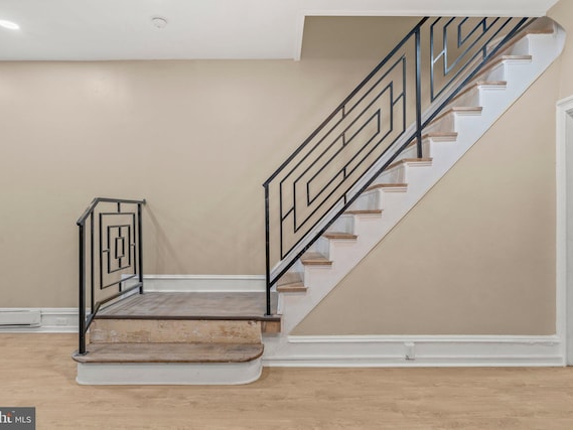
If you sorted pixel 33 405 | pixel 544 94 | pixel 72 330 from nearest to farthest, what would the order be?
pixel 33 405 < pixel 544 94 < pixel 72 330

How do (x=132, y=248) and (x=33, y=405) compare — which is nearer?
(x=33, y=405)

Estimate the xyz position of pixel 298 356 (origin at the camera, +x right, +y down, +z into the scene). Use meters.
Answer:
(0.09, 1.10, 2.46)

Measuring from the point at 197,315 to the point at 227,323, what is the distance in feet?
0.80

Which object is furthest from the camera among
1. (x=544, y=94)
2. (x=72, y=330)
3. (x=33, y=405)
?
(x=72, y=330)

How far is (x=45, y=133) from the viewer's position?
335cm

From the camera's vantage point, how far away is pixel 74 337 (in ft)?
10.2

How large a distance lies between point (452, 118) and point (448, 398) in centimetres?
202

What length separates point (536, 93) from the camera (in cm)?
246

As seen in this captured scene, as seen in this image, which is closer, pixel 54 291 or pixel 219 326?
pixel 219 326

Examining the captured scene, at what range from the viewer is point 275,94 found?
3.29 m

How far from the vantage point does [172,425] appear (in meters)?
1.78

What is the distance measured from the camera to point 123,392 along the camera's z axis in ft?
6.88

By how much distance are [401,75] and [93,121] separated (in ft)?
10.6

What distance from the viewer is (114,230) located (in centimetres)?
331

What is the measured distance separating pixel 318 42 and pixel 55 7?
228cm

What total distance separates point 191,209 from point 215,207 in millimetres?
245

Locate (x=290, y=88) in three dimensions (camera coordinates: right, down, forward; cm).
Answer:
(4, -132, 329)

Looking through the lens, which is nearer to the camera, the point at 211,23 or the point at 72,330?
the point at 211,23

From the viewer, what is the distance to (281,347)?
2459 mm

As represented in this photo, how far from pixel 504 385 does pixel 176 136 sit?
3.51 meters

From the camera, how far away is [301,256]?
2.84 m

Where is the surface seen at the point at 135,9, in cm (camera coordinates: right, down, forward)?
(-121, -164, 254)
